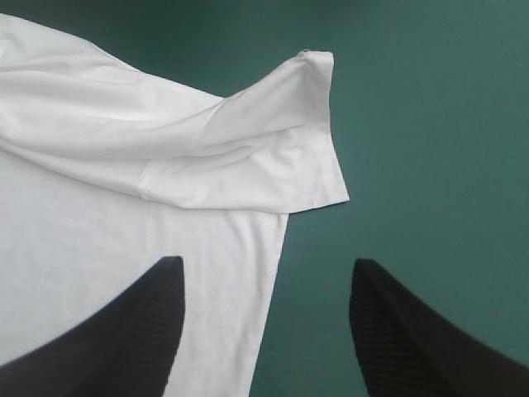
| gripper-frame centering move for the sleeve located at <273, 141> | 0.007 m right, then 0.034 m down |
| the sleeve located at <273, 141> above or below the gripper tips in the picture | above |
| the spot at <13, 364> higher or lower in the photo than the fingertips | lower |
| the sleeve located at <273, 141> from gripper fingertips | 0.291 m |
